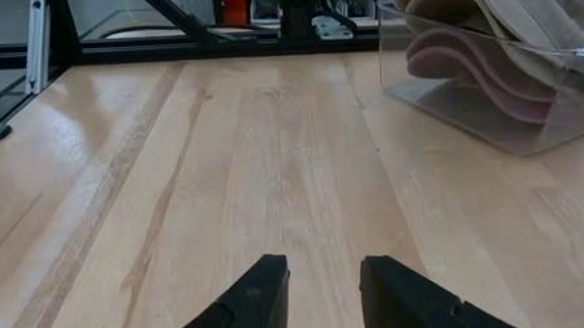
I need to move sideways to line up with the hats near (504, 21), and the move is 6.6 in right.
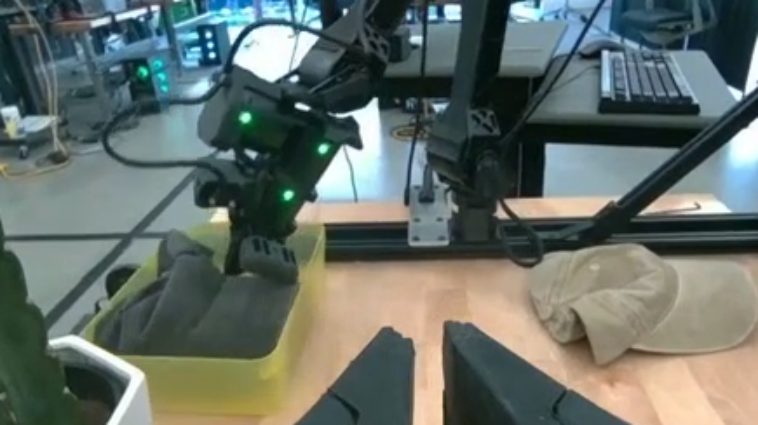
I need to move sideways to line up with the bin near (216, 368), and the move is 5.4 in left.
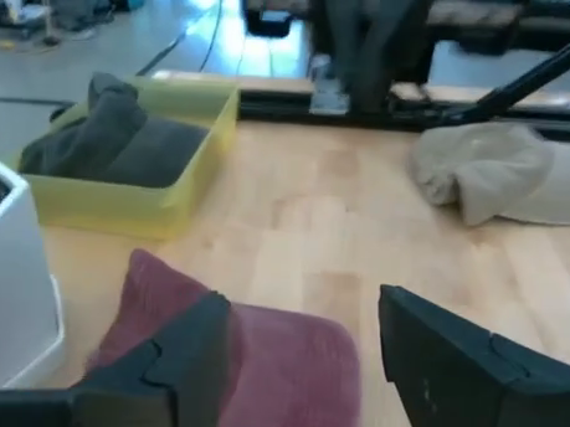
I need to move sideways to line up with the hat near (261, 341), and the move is 0.5 in left.
